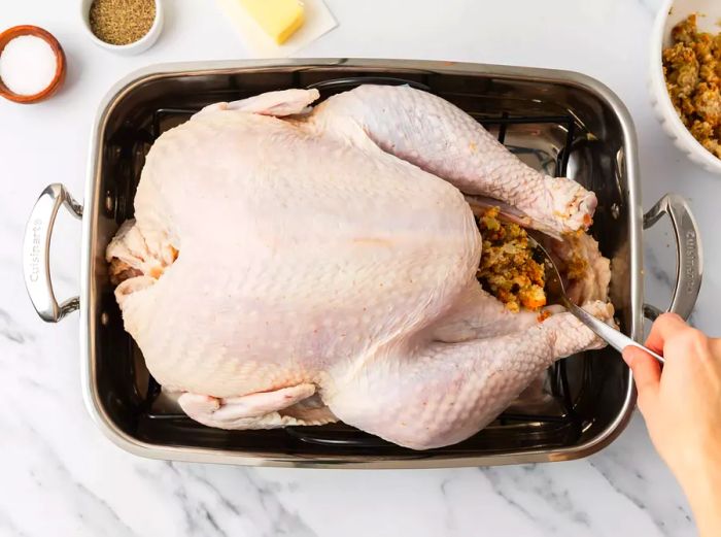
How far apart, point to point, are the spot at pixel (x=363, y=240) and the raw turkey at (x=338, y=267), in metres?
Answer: 0.024 m
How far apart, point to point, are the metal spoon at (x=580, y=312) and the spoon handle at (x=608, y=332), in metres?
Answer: 0.036 m
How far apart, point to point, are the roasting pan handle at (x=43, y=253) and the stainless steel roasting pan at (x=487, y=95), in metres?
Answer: 0.346 m
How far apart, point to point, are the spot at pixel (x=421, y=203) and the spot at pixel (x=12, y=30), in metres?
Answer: 0.371 m
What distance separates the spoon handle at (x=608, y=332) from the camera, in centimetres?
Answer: I'd say 74.1 cm.
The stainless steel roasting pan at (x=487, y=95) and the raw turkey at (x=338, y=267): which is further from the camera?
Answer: Probably the stainless steel roasting pan.
